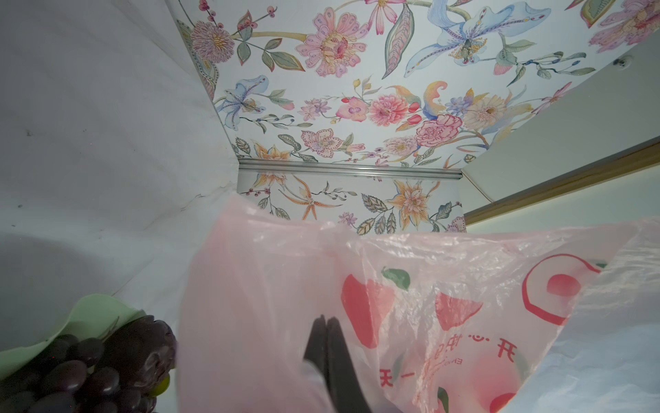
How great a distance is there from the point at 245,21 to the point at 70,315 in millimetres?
492

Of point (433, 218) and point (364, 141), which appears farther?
point (433, 218)

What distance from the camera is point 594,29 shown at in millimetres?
470

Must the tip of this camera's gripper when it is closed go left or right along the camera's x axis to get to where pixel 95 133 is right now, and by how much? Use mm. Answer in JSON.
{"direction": "left", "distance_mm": 237}

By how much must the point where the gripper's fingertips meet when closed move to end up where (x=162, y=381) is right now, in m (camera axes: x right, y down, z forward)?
(-0.150, 0.103, 0.117)

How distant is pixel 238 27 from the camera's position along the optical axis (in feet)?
1.494

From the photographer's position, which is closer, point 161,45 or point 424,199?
point 161,45

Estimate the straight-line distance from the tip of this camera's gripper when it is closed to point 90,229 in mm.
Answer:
278

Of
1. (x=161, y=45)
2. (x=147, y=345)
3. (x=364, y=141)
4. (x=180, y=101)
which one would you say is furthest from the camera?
(x=364, y=141)

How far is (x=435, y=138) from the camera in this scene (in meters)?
0.809

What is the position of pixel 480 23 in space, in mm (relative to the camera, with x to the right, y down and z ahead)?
(305, -328, 458)

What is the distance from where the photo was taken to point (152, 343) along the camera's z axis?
0.198m

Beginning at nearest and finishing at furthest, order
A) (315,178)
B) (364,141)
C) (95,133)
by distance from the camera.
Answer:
(95,133) → (364,141) → (315,178)

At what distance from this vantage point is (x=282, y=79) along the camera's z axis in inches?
22.72

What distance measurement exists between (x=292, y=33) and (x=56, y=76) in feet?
1.273

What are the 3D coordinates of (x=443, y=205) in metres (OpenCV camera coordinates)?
(0.510, 0.021, 1.007)

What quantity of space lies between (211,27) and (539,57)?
0.714m

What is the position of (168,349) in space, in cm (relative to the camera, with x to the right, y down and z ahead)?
(-14.3, 12.6, 21.0)

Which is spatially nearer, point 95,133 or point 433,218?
point 95,133

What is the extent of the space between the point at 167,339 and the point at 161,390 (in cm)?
4.8

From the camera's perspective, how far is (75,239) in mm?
219

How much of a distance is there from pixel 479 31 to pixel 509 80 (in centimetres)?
19.4

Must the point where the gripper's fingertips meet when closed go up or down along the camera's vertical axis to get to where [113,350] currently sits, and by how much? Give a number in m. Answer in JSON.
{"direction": "down", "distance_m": 0.063}

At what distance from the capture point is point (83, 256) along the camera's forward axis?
0.226 metres

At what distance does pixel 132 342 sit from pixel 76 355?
0.040m

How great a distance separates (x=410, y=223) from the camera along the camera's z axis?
3.154 feet

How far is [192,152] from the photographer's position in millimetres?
460
